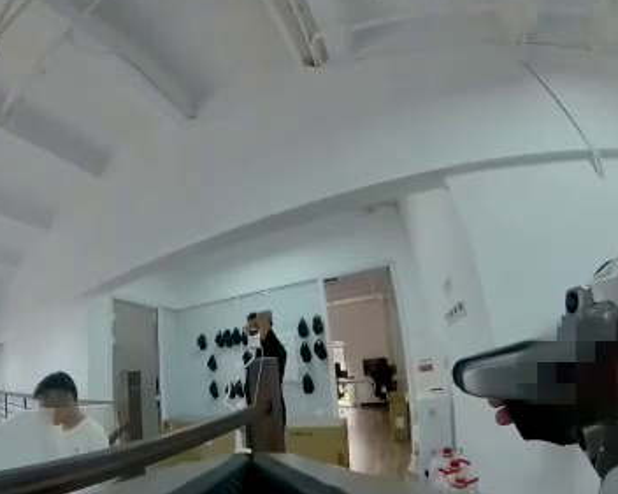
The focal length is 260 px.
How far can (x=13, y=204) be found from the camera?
7.636 feet

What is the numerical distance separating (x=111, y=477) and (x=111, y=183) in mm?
2993

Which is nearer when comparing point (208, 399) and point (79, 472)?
point (79, 472)

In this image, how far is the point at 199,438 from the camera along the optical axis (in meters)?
0.693

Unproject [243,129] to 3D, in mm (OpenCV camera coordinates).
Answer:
(-467, -923, 2028)

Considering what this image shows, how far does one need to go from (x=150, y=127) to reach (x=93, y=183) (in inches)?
41.88

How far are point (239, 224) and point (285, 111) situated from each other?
3.021ft

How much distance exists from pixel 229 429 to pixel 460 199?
160.8cm

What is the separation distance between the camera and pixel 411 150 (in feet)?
5.117

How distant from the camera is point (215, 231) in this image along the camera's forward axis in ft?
5.771

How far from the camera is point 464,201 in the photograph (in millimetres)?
1426

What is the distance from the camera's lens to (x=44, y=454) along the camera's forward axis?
0.823 metres

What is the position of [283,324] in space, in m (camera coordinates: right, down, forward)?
(-0.313, 0.997, 3.358)

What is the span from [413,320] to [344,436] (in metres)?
1.516

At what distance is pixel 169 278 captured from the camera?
3.912 m

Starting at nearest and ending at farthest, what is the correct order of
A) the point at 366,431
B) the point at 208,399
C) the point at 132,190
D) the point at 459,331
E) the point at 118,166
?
the point at 459,331 → the point at 132,190 → the point at 118,166 → the point at 208,399 → the point at 366,431

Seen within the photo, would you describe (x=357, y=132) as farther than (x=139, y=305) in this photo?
No

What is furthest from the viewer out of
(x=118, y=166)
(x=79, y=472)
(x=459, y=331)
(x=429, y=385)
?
(x=118, y=166)

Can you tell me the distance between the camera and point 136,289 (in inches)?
126.57

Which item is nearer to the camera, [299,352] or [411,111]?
[411,111]

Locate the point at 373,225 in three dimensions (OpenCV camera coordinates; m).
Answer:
(0.831, -0.284, 3.615)

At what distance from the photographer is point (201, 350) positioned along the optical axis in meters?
3.508

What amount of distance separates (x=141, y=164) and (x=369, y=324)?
5.388 meters
